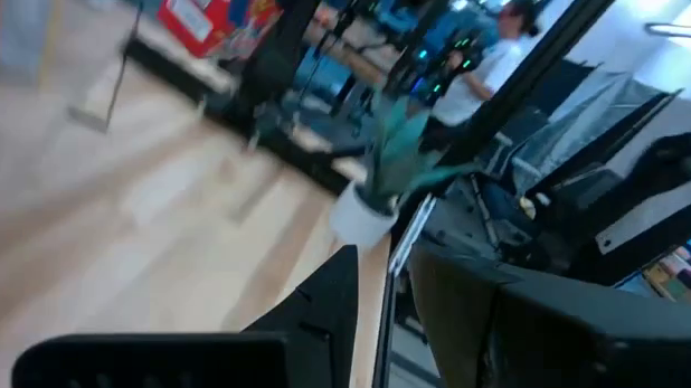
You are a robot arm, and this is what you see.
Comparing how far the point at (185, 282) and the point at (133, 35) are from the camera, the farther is the point at (133, 35).
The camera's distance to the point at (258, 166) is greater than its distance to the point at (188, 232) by 7.7 inches.
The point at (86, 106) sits 20.0 inches from the camera.
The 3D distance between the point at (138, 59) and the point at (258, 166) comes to 12.5 inches.
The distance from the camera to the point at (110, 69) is 23.9 inches.
